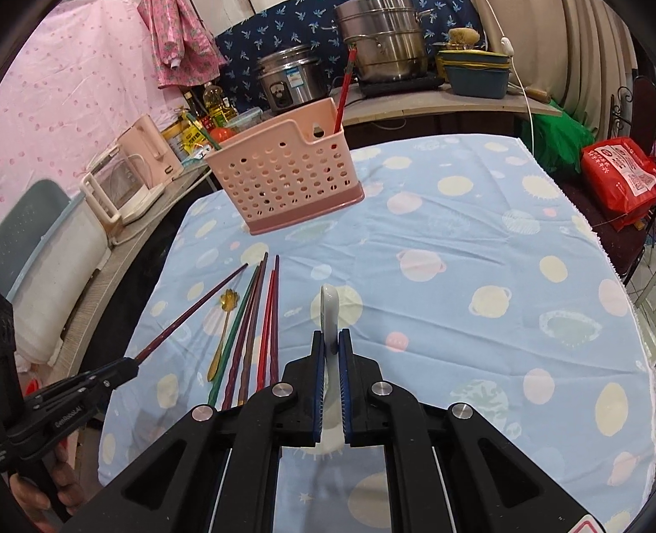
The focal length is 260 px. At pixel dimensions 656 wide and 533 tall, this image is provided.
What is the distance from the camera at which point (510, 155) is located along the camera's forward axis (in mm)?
341

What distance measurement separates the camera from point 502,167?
321 mm

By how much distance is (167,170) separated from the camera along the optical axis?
657mm

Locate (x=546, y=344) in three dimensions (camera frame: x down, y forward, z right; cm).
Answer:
(6.3, 15.1, 18.2)

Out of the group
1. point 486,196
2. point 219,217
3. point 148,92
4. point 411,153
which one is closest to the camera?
point 486,196

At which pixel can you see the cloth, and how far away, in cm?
(257,325), 27.0 cm

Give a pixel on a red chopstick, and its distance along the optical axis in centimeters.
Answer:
(345, 91), 28.0 centimeters

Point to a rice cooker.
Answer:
(291, 80)

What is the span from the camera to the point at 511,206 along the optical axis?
26.1cm

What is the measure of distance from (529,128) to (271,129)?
2.705 feet

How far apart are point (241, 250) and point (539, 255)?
1.286 feet

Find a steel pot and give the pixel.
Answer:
(383, 36)

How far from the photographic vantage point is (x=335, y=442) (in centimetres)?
16.4

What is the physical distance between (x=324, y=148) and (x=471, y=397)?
0.309 metres

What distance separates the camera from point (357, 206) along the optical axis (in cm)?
35.4

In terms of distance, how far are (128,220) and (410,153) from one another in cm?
72.7

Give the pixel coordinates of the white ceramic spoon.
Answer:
[329, 316]

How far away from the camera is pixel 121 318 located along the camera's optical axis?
62.8 cm

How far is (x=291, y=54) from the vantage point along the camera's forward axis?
700 millimetres

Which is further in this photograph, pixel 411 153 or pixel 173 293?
pixel 411 153

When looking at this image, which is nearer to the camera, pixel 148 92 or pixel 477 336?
pixel 477 336

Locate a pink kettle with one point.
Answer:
(134, 174)

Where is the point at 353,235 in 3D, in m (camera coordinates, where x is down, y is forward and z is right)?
(-0.037, 0.314, 0.031)
